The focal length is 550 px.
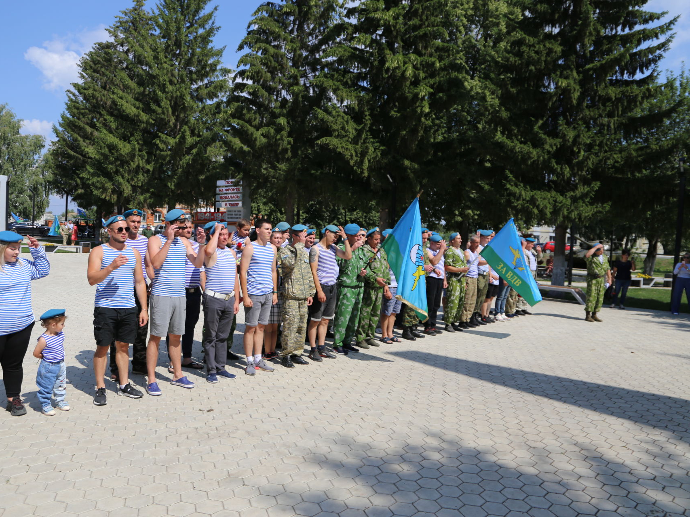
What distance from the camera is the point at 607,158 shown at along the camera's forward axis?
756 inches

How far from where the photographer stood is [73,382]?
626cm

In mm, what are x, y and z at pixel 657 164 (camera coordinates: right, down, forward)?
(10949, -3296, 19470)

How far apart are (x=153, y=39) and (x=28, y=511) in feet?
120

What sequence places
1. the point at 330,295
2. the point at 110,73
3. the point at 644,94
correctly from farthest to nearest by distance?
the point at 110,73 > the point at 644,94 > the point at 330,295

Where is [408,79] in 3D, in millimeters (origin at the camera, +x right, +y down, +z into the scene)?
(2601, -7358, 22572)

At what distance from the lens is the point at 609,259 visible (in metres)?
30.6

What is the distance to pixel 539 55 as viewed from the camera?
1958cm

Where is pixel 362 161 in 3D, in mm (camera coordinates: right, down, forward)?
(743, -4083, 23067)

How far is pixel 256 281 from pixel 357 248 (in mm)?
2078

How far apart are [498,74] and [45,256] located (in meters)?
19.2

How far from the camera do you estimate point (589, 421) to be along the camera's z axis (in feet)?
18.6

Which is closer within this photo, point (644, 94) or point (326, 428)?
point (326, 428)

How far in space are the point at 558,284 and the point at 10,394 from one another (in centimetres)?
1857

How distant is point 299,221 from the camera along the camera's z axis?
36073mm

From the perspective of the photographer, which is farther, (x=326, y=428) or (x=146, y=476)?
(x=326, y=428)

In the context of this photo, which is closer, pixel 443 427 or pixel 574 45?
pixel 443 427

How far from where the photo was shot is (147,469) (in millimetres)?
4131

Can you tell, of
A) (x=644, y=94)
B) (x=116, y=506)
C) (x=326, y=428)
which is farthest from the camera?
(x=644, y=94)

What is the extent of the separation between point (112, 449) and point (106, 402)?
4.04 ft

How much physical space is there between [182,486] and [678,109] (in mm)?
21231

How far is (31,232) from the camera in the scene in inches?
2026

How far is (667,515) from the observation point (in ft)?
12.2
